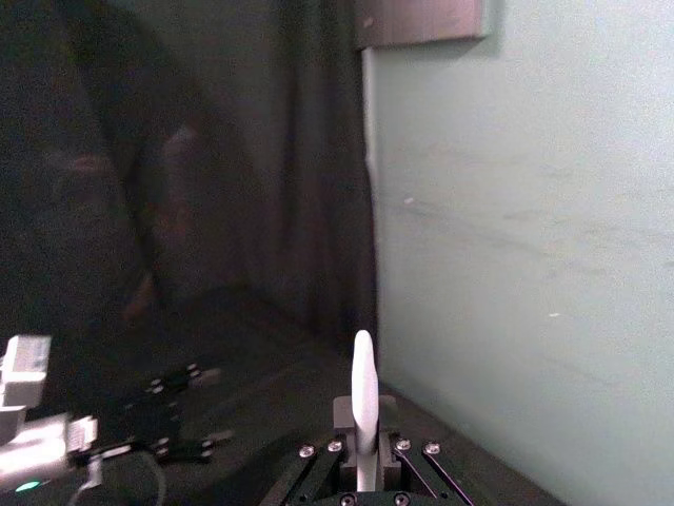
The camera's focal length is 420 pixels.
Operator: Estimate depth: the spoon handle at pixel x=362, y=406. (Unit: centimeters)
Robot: 14.6
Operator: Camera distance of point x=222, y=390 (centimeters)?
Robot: 64.1
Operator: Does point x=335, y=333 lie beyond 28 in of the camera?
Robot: Yes.
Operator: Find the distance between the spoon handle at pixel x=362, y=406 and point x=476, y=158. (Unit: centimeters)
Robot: 67.7
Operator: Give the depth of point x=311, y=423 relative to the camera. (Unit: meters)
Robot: 0.575
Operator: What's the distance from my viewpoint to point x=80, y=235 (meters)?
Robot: 0.750
